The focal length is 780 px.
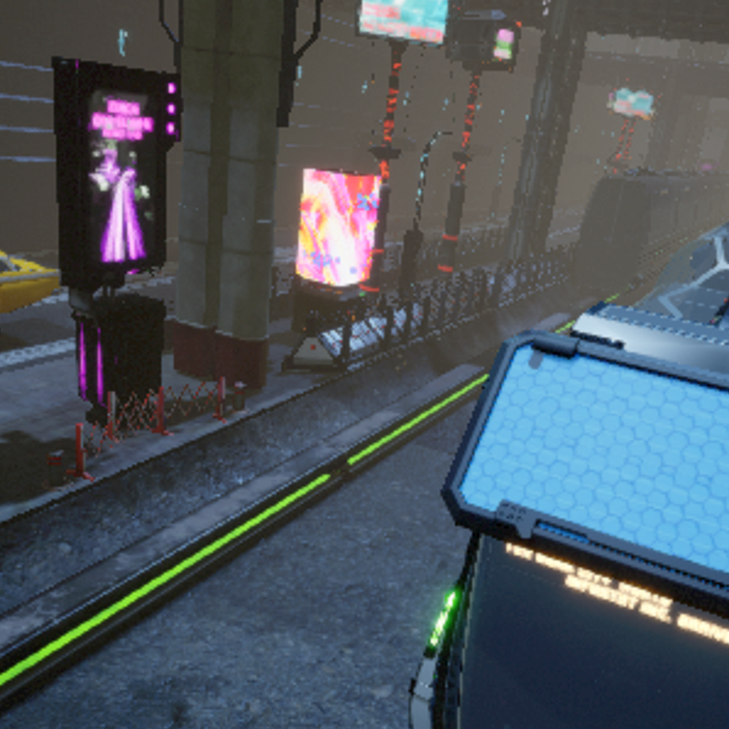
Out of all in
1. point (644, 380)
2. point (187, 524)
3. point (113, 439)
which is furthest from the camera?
point (113, 439)

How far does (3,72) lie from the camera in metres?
26.1

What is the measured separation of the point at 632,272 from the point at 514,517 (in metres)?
32.1

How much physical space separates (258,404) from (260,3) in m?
7.48

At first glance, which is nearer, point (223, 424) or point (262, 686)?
point (262, 686)

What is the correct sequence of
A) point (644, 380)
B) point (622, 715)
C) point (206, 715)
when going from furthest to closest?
point (206, 715)
point (622, 715)
point (644, 380)

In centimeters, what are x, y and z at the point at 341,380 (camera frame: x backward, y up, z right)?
(-1909, -48, -55)

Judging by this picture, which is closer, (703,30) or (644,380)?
(644,380)

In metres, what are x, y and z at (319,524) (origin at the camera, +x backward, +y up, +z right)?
(-14.09, -2.98, -0.82)

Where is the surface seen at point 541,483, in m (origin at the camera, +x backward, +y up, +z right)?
(-4.58, -0.72, 1.06)

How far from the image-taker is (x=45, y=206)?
28708mm

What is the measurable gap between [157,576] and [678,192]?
40.0 meters

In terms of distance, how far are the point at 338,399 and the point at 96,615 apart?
9149 mm

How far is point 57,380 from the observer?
1655 cm

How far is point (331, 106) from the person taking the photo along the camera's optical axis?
43860 mm

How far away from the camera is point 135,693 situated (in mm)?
9443

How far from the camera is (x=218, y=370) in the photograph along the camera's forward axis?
17.2 metres

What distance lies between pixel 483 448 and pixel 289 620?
7.44 meters

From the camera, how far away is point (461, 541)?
554 inches

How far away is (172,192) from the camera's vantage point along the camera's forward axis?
34171 millimetres

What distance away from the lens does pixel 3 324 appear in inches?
782

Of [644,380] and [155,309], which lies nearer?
[644,380]

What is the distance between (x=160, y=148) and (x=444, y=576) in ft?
28.9
